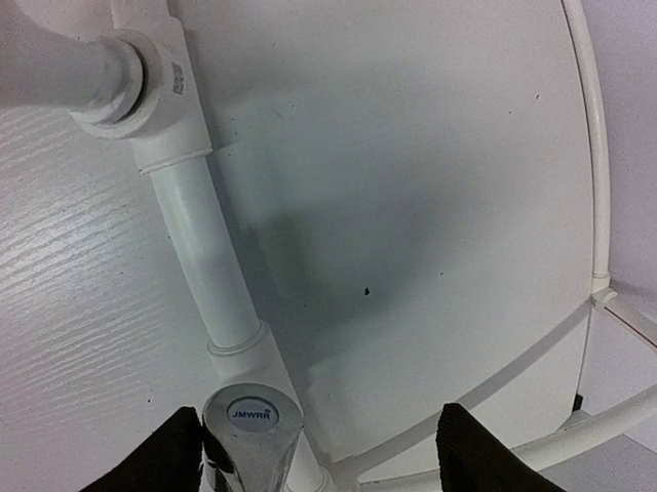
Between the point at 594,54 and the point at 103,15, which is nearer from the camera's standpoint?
the point at 103,15

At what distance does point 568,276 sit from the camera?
31.0 centimetres

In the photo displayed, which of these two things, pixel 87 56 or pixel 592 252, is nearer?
pixel 87 56

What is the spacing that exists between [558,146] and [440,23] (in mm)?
166

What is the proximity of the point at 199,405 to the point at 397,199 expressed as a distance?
169 millimetres

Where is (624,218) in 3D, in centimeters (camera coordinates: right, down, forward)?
(35.8, -3.3, 31.0)

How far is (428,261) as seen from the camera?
0.740ft

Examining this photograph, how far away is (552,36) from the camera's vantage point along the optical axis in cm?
24.3

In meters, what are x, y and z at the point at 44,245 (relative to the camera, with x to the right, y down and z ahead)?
(-0.135, -0.001, 0.136)

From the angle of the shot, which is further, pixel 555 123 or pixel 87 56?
pixel 555 123

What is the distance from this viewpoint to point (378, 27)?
0.18m

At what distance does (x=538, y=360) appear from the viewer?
31.7 cm

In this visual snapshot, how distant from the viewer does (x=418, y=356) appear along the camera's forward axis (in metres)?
0.24

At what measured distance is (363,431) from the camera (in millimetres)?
236

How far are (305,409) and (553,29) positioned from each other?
15.42 inches

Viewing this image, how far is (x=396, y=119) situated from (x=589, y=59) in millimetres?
274

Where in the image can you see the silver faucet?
(252,436)

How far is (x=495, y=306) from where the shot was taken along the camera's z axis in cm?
26.5
